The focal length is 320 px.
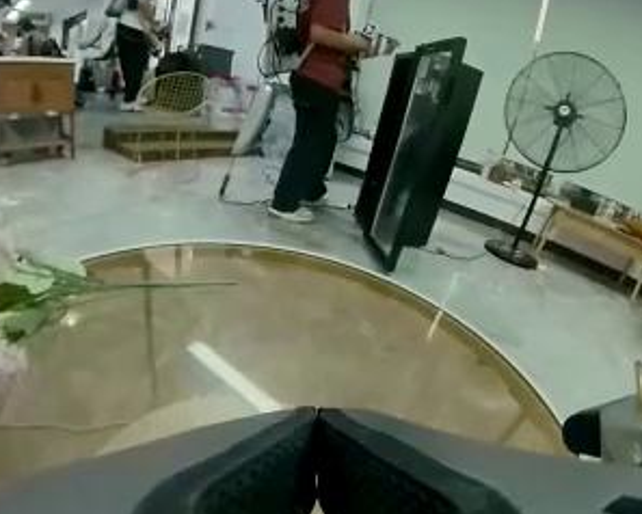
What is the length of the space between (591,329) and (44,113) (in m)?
3.687

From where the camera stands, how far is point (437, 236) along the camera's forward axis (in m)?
2.195

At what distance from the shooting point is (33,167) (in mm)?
1806

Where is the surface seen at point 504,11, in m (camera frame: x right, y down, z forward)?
(1.705, -2.251, 2.355)

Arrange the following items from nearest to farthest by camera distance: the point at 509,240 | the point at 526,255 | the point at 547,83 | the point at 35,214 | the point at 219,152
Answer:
the point at 35,214, the point at 547,83, the point at 526,255, the point at 509,240, the point at 219,152

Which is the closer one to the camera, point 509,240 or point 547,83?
point 547,83

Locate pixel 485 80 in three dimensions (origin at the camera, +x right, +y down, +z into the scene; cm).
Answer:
(155.7, -165.7, 268.0)

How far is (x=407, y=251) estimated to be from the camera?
182.0 cm

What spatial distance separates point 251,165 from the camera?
290.6cm

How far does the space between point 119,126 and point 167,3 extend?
12.569ft

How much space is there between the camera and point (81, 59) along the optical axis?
5.262 meters

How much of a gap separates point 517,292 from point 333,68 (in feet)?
4.974

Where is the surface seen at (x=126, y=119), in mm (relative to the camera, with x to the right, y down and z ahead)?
(-1781, -1259, 2592)

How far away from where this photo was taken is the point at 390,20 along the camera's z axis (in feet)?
9.596

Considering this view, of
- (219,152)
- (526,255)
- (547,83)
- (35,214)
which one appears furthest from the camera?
(219,152)

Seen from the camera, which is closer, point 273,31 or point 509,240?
point 273,31

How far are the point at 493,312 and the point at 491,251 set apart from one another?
0.898 meters

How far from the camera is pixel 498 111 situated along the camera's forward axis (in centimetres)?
270.4

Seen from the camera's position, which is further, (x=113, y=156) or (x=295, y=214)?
(x=113, y=156)

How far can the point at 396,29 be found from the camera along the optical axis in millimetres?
2929

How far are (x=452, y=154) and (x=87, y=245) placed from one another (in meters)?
1.789

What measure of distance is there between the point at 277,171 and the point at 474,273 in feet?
6.101

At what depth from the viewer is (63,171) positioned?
183.9cm
